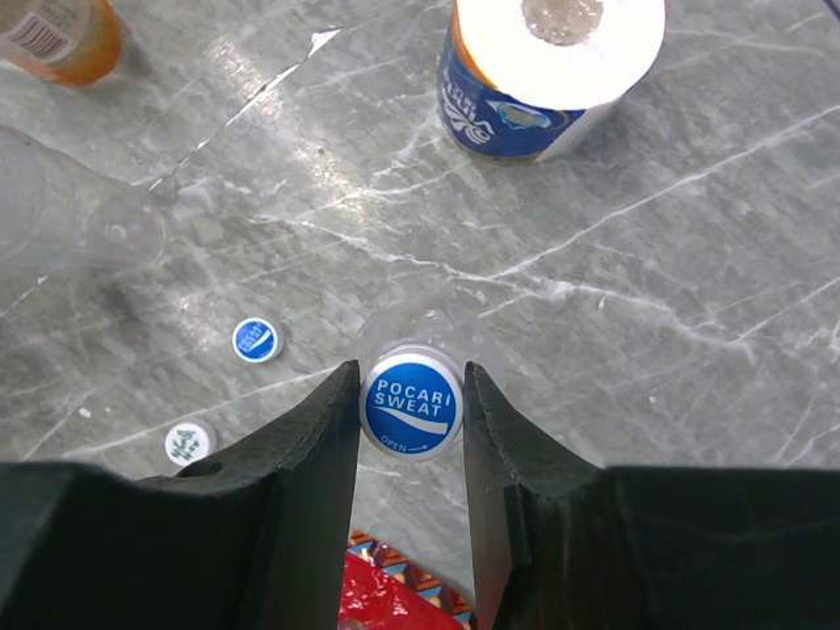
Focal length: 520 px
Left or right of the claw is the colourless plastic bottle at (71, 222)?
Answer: left
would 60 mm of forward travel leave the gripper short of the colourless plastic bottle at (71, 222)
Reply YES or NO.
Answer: YES
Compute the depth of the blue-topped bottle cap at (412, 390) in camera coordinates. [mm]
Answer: 129
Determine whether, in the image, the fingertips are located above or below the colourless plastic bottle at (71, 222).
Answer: below
